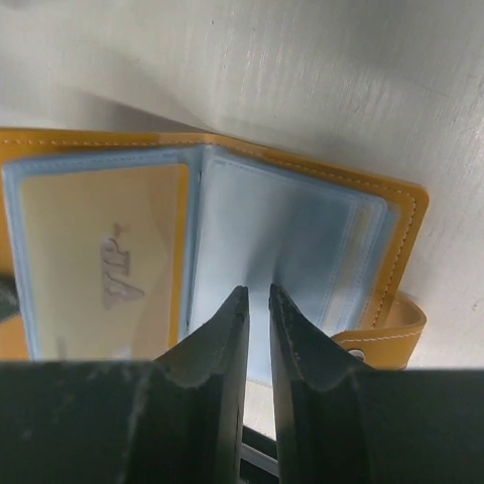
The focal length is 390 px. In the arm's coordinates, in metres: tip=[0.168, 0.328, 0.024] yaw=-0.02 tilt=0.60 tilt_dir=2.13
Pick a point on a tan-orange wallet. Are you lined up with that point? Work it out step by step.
Tan-orange wallet: at (387, 333)
Where the gripper would land if it went straight down: (268, 274)
Gap right in the image ≈ 0.048 m
Gap up in the image ≈ -0.005 m
Image right, in the arm's axes = (cos(yaw), sin(yaw)) = (cos(-0.02), sin(-0.02)) = (1.000, -0.020)
Image up, in the arm's axes = (-sin(yaw), cos(yaw)) = (0.020, 1.000)
Move = gap right · image right + gap up · image up = 0.048 · (1.000, -0.020) + (-0.005) · (0.020, 1.000) = (0.048, -0.006) m
Target = tip + move = (0.168, 0.328) + (0.048, -0.006) = (0.216, 0.322) m
Distance to move = √(0.048² + (-0.006)²) = 0.048 m
Lined up (within 0.02 m)? 0.048 ≥ 0.02, so no
